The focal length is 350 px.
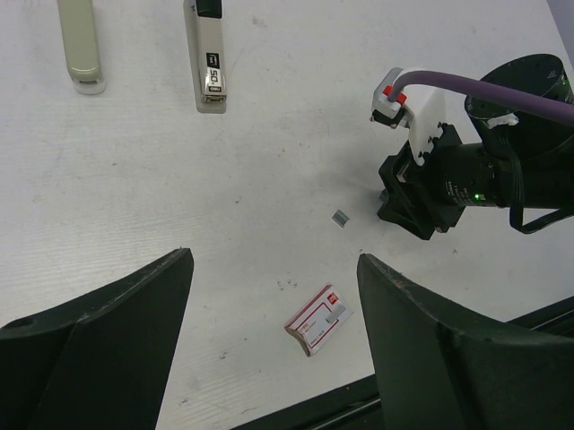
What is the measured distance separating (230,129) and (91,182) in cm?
15.2

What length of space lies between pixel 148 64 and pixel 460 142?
1.089ft

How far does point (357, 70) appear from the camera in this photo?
47.4 cm

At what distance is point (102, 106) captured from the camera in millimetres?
350

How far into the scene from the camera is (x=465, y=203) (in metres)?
0.311

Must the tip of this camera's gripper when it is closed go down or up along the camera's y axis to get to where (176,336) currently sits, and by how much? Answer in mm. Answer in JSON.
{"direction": "down", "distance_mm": 27}

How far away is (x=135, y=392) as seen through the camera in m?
0.097

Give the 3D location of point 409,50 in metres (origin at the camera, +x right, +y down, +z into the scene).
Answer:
(0.184, -0.250, 0.518)

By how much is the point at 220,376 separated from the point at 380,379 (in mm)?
260

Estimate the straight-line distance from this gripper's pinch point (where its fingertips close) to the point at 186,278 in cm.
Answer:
3.6

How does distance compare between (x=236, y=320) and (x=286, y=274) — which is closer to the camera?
(x=236, y=320)

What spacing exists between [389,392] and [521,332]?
46 millimetres

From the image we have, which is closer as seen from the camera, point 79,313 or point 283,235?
point 79,313

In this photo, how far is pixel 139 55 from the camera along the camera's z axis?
0.374 m

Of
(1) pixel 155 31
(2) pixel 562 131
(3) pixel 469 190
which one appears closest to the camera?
(2) pixel 562 131

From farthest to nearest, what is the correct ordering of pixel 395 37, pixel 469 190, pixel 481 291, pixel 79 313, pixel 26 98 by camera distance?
1. pixel 395 37
2. pixel 481 291
3. pixel 26 98
4. pixel 469 190
5. pixel 79 313

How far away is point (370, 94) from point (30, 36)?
0.387m

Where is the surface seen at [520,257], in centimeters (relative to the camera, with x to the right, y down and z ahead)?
(33.8, 5.5, 50.1)

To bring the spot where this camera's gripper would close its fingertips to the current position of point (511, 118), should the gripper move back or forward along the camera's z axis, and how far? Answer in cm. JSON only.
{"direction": "forward", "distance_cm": 7.1}

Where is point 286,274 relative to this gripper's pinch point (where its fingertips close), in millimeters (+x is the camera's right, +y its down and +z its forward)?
(6, 42, 227)

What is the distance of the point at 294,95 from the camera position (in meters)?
0.431

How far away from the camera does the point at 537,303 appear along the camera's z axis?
0.494 m

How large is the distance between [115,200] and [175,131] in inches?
3.72

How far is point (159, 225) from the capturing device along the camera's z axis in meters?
0.343

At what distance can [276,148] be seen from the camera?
406 mm

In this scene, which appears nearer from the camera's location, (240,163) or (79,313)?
(79,313)

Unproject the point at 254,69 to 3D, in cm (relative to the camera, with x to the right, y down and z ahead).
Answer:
(-3.7, -17.9, 41.9)
